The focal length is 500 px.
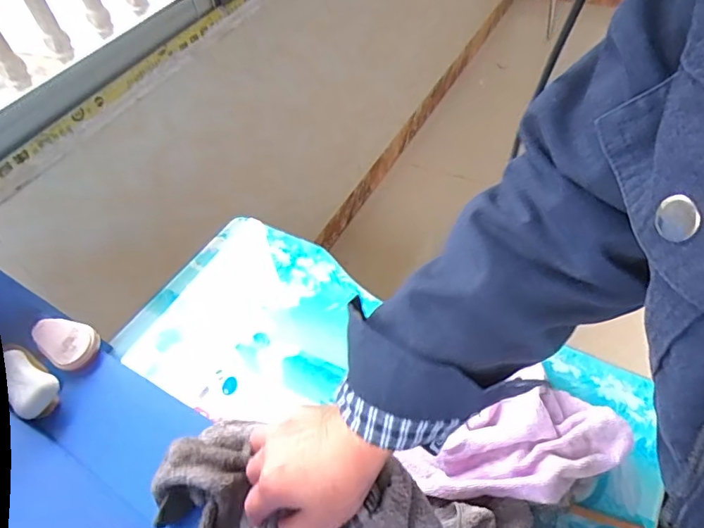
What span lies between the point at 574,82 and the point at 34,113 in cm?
71.3

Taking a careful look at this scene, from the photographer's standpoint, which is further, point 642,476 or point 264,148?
point 264,148

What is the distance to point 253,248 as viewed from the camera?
31.35 inches

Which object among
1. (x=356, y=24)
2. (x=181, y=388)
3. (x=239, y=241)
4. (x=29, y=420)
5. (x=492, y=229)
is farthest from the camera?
(x=356, y=24)

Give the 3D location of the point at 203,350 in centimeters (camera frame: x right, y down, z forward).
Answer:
(-20.3, 11.9, 68.4)

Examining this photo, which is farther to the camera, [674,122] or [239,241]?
[239,241]

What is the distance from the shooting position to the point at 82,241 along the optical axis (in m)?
0.772

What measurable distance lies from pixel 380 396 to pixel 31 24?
1.777 meters

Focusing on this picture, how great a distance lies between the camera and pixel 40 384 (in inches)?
19.28

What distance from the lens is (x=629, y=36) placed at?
0.718 feet

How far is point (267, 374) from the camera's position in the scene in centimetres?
65.9

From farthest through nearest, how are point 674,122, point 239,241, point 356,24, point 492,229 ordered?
point 356,24
point 239,241
point 492,229
point 674,122

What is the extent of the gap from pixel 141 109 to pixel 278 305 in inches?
15.16

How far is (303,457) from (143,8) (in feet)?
6.750

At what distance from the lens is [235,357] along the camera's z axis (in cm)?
67.5

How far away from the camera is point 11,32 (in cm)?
150.7

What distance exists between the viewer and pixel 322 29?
117.1 centimetres

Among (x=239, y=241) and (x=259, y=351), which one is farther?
(x=239, y=241)

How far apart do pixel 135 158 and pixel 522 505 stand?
748 mm

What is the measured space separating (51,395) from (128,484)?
12.2cm

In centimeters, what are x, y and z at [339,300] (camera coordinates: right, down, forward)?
(-1.8, 5.3, 71.3)

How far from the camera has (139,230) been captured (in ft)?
2.855

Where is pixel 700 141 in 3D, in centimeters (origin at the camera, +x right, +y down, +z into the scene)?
(10.7, -3.7, 15.3)
